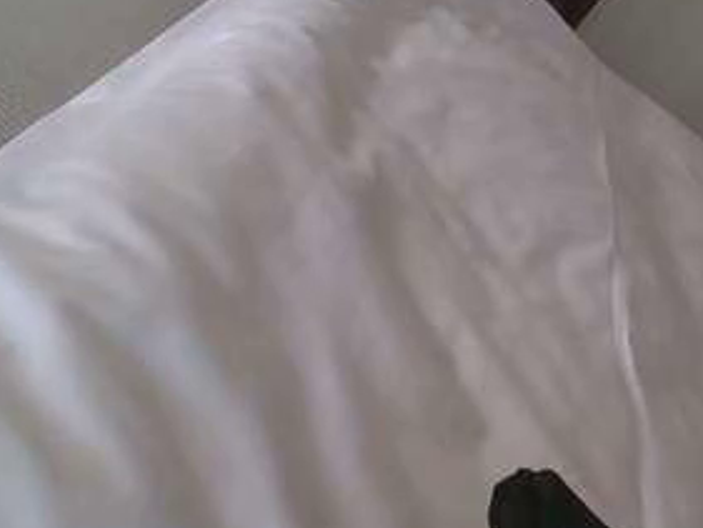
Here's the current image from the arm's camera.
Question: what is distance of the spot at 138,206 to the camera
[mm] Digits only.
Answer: 419

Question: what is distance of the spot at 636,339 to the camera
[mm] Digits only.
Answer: 620

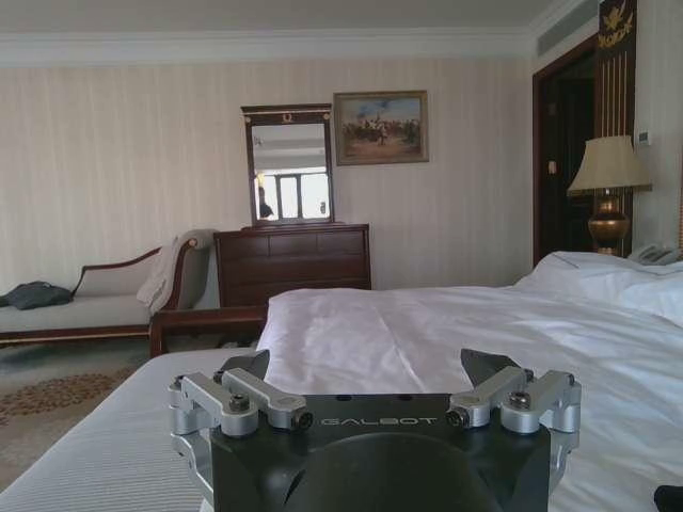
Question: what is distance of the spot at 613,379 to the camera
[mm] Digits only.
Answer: 747

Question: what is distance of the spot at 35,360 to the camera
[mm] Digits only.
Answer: 3021

